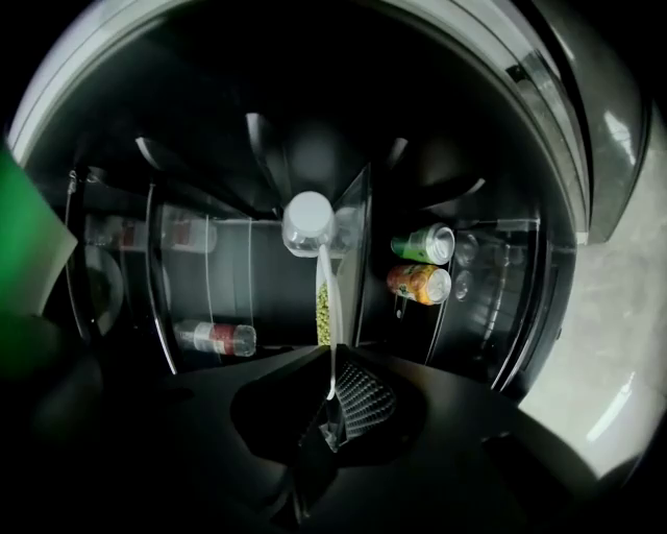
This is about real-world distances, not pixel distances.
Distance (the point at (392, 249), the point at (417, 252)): 3.1in.
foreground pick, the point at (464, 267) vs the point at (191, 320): The point at (464, 267).
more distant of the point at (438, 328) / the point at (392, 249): The point at (392, 249).
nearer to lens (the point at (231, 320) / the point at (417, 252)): The point at (417, 252).
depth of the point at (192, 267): 10.5in.
